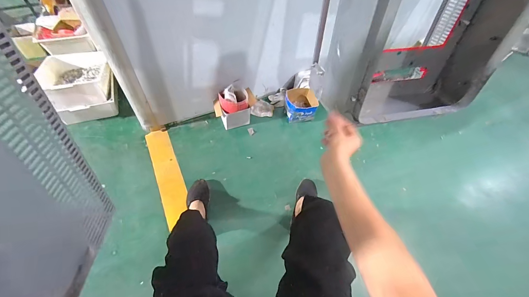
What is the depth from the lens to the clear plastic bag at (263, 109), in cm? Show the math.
Edge pixels: (250, 108), (274, 108)
Actual size across the view ≈ 12.9 cm
Apparent size = 274 − 250 = 24 px
Focal length ≈ 240 px
Distance = focal length × actual size ÷ apparent size = 240 × 12.9 ÷ 24 = 129.0 cm
